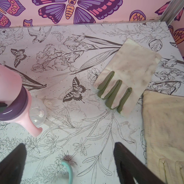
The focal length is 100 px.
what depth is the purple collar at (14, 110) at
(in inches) 5.8 in
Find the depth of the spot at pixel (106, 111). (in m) 0.317 m
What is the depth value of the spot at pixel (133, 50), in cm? 40.9 cm
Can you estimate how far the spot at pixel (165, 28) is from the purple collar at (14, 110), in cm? 58.3 cm
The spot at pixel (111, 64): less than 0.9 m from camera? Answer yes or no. yes
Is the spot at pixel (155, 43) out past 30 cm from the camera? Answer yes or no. yes
